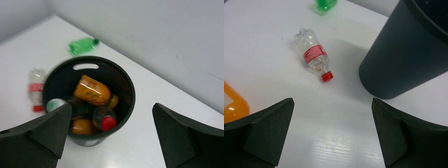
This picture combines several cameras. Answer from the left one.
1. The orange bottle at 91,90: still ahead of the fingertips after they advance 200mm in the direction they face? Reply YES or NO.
NO.
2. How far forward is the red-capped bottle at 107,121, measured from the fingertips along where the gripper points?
5.8cm.
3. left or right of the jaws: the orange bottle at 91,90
Left.
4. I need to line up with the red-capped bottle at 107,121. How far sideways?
Left 1.1cm.
